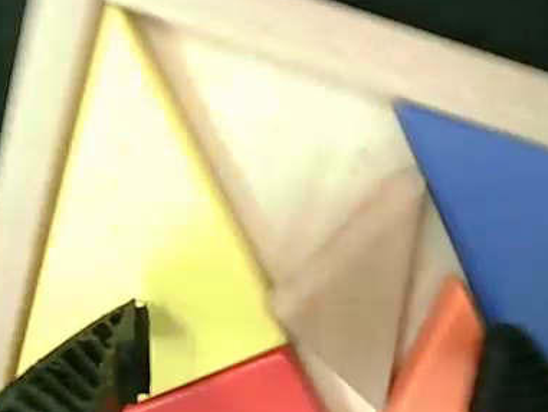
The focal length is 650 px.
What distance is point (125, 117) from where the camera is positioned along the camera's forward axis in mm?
125

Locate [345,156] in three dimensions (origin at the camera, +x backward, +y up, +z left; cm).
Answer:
(-12.9, 1.0, -1.4)

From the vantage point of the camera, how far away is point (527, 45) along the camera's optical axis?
0.124 meters

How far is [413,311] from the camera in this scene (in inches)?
5.47

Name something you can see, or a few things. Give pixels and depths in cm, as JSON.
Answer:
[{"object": "yellow triangle", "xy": [131, 235], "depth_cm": 13.3}]

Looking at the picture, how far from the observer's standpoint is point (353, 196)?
13.2 centimetres

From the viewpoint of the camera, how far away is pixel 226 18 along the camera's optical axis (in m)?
0.119

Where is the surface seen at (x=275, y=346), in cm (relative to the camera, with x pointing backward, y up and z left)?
(-13.9, -3.0, 0.0)

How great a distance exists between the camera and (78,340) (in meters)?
0.112

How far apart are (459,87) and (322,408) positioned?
2.89 inches

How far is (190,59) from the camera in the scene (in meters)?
0.124

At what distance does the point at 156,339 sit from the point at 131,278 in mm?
15

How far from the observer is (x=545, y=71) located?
0.412 feet

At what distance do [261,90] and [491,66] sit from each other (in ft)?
0.132

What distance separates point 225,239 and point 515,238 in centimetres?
5.5
